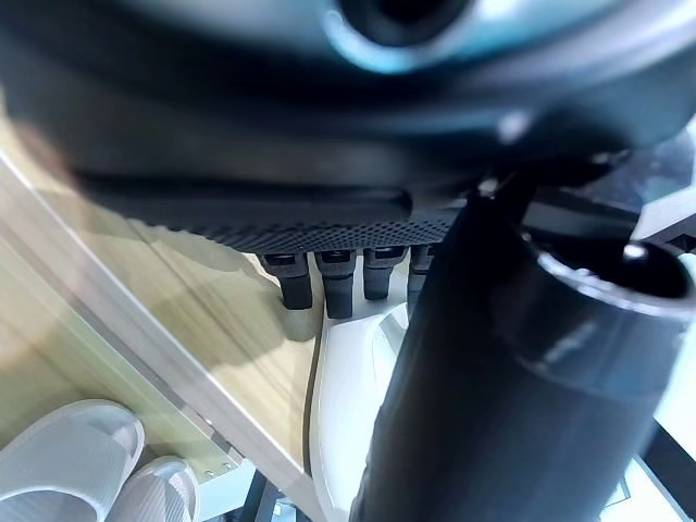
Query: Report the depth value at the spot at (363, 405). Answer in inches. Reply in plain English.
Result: Roughly 5.2 in from the viewpoint.
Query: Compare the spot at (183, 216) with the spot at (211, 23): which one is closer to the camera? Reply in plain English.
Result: the spot at (211, 23)
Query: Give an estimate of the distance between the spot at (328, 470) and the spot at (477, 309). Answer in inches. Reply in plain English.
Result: approx 3.9 in
